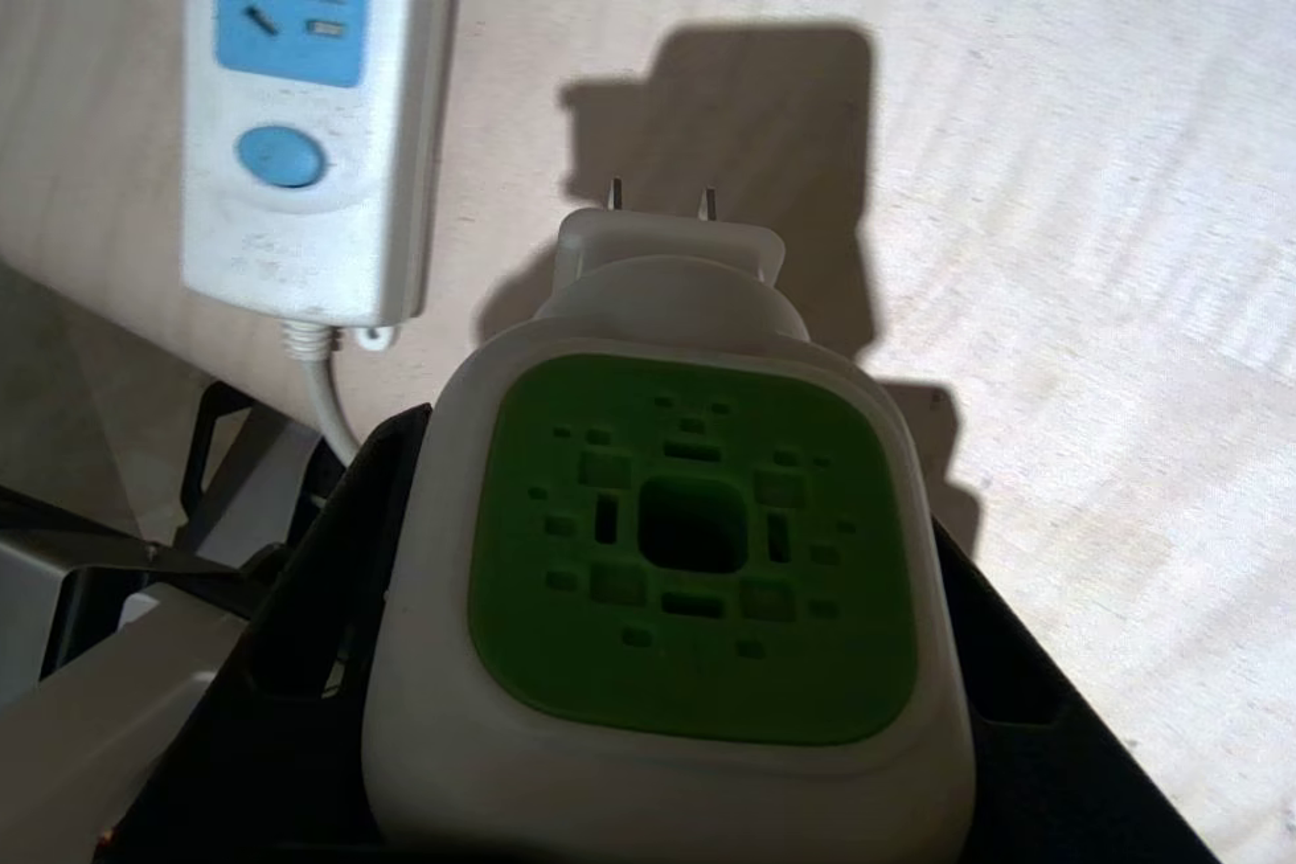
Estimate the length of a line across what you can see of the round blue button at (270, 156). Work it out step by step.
Actual span ≈ 2.1 cm
Edges: (238, 156), (323, 156)
Apparent span = 323 − 238 = 85 px
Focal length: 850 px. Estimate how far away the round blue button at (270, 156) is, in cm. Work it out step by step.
Distance from the camera = focal length × actual span / apparent span = 850 × 2.1 / 85 = 21.0 cm
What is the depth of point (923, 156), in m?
0.187
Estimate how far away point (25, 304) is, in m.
1.194
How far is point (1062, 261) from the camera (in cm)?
18.6
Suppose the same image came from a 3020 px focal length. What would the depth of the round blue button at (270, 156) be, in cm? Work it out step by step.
Distance from the camera = focal length × actual span / apparent span = 3020 × 2.1 / 85 = 74.6 cm
